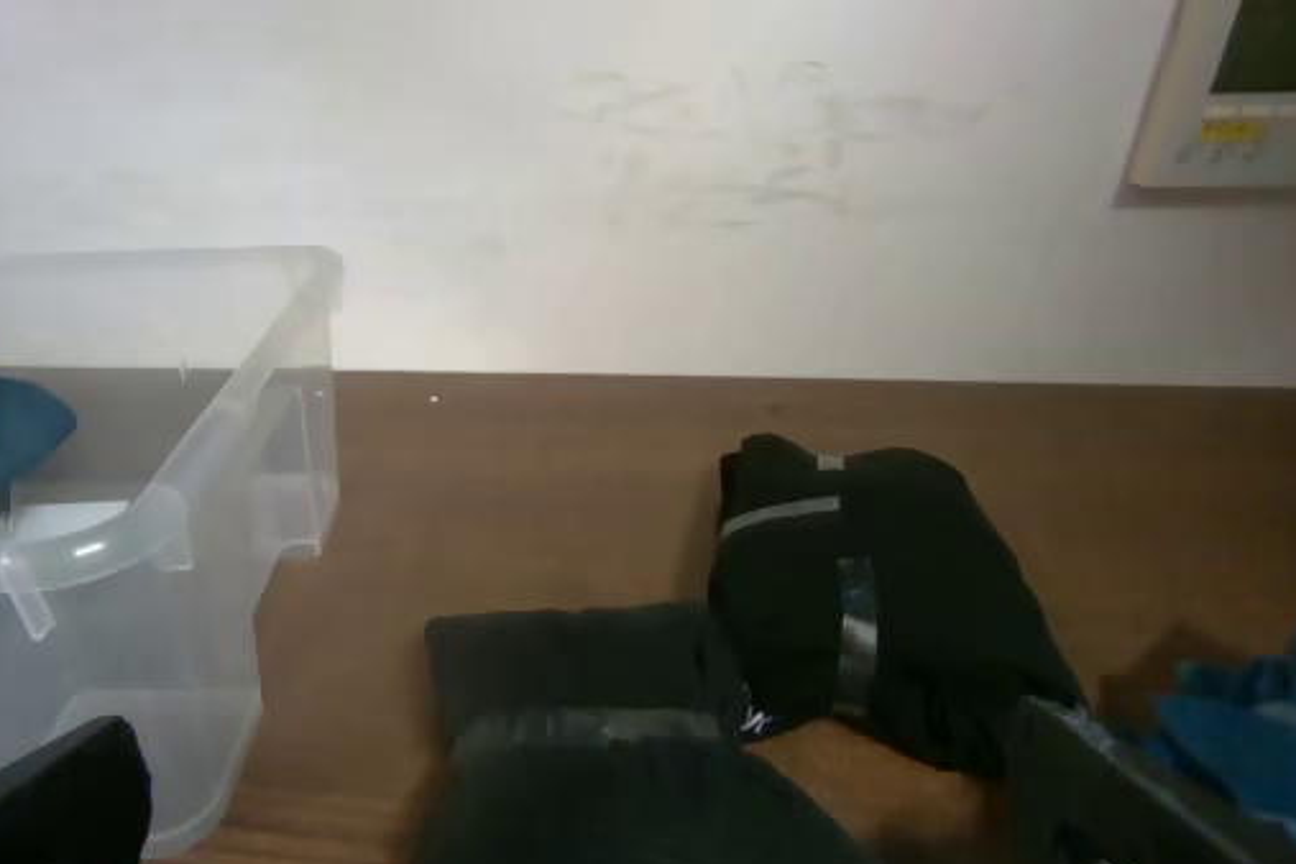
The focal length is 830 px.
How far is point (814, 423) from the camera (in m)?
0.555
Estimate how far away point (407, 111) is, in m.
0.546
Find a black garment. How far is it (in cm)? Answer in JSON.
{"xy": [867, 578], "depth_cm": 31.7}
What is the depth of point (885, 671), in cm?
29.9
